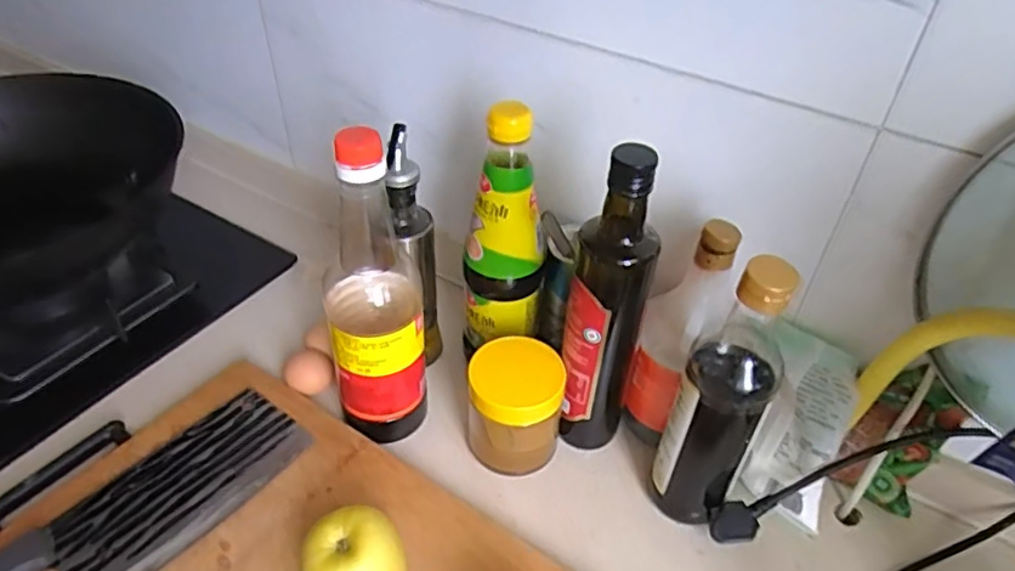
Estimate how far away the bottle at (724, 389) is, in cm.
50.3
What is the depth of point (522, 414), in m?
0.546
